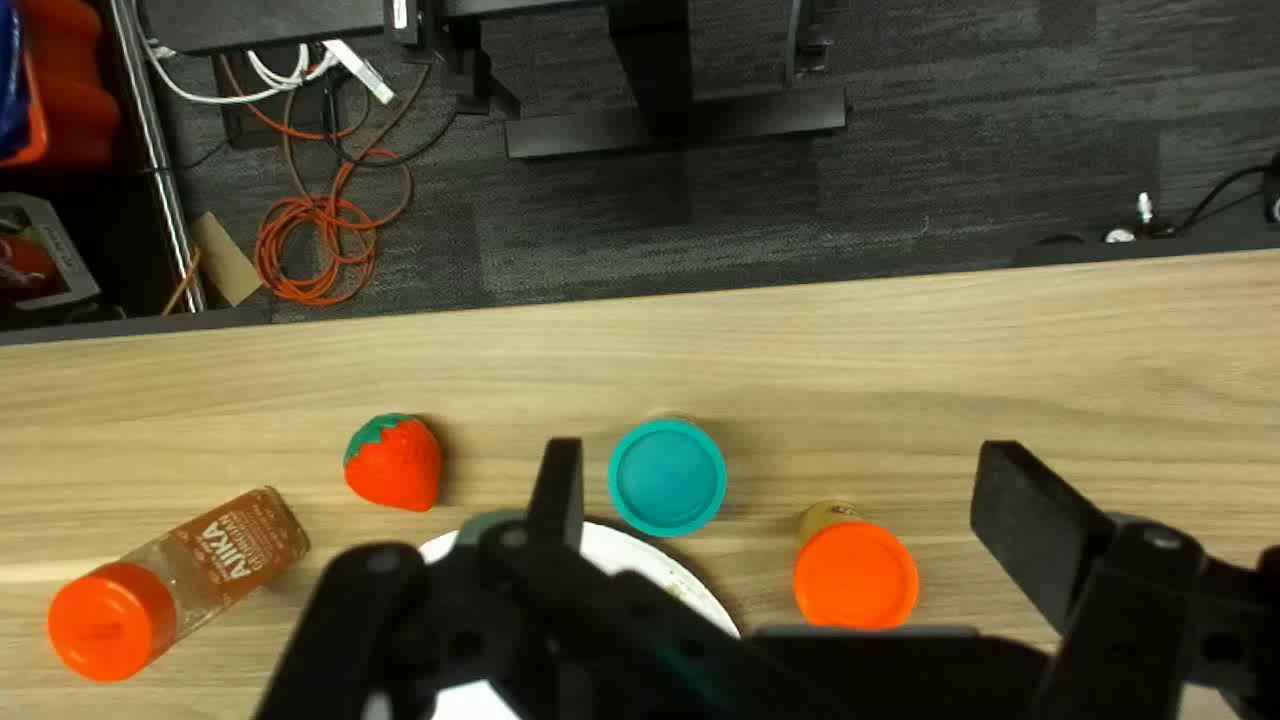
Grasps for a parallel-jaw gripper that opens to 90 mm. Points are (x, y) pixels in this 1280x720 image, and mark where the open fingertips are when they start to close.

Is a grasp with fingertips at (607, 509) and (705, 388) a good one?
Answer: Yes

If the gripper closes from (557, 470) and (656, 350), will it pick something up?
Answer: No

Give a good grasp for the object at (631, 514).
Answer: [[594, 444], [748, 476]]

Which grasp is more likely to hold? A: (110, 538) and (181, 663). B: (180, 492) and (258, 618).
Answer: A

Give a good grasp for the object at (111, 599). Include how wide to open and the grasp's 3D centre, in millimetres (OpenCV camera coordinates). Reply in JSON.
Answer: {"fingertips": [[113, 533], [198, 660]], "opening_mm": 65, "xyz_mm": [-207, 99, 312]}

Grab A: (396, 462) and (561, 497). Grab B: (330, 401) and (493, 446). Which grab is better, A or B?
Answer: B

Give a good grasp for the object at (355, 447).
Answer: [[374, 395], [453, 515]]

